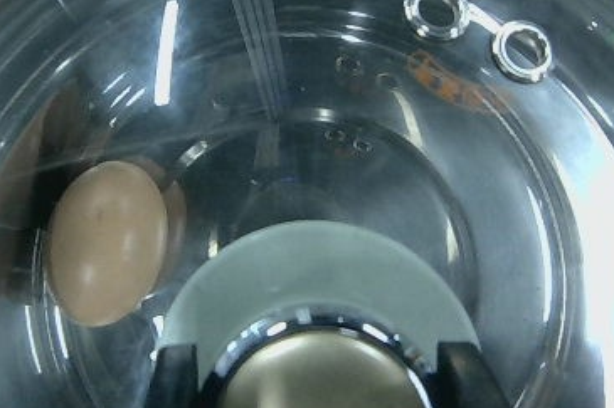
1. Test item: indicate whether the lid at 394,62 is located left or right of the gripper.
right
2. Test item: indicate whether the tan egg at 110,219 is located left or right of the gripper.
left
3. What's the remaining forward stroke to the lid at 394,62? [cm]
8.1 centimeters
4. How far is the tan egg at 110,219 beyond where the jaws currently end, along the gripper axis? [cm]
10.2 centimeters
5. vertical offset, wrist-cam image, gripper line to the lid at 394,62
[cm]
6.2 centimeters up
